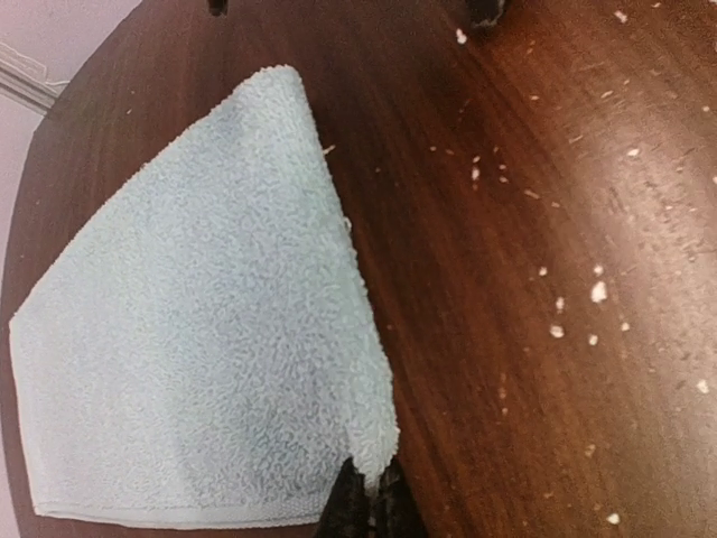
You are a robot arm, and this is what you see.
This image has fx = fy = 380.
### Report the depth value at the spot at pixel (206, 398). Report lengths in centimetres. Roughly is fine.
About 12 cm.

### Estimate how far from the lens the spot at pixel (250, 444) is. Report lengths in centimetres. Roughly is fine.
About 11 cm.

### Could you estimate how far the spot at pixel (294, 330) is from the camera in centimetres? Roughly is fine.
About 11 cm.

